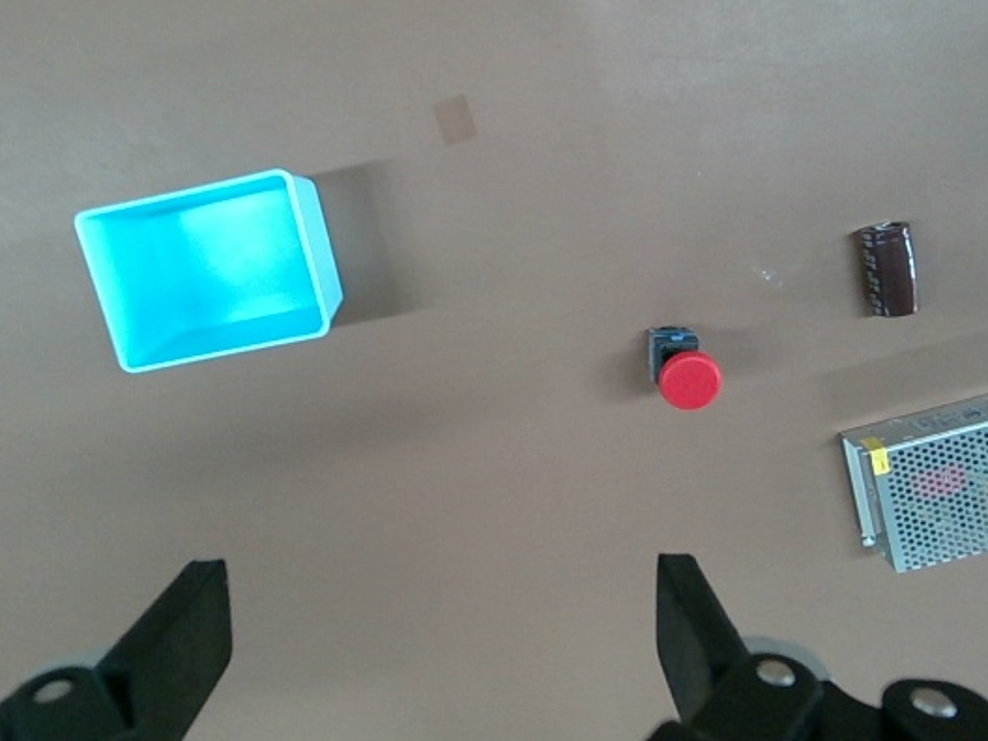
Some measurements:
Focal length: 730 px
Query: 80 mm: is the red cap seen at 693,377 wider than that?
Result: Nope.
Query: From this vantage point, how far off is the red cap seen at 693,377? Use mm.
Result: Roughly 457 mm.
